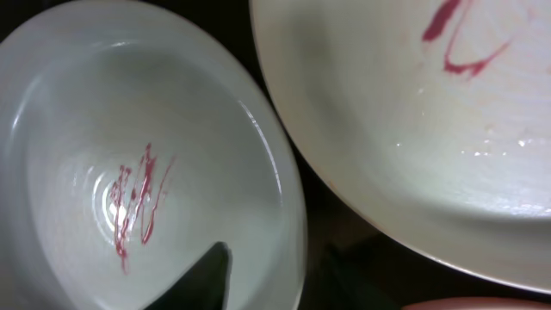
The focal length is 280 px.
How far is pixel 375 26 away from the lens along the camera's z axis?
10.2 cm

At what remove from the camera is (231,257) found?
0.435ft

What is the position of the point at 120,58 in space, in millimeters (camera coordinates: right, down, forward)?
(-76, -47, 137)

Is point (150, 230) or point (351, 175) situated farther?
point (150, 230)

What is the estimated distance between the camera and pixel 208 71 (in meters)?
0.128

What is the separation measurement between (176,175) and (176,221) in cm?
2.3

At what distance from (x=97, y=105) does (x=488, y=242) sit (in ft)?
0.607

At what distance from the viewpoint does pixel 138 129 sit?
5.54 inches

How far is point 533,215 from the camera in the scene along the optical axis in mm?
97

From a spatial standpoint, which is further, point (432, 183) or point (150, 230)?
point (150, 230)

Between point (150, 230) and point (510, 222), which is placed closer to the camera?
point (510, 222)

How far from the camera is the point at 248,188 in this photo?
12.8 centimetres

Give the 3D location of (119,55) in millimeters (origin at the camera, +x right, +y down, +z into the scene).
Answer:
(-76, -48, 136)

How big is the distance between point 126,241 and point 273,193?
86 millimetres

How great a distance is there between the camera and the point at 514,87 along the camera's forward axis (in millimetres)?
93

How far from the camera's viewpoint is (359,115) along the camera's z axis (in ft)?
0.359

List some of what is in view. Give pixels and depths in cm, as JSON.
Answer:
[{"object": "mint plate", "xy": [129, 172], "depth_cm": 14.3}, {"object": "white plate", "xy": [413, 129], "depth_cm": 10.5}]

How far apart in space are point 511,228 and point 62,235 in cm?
21.6
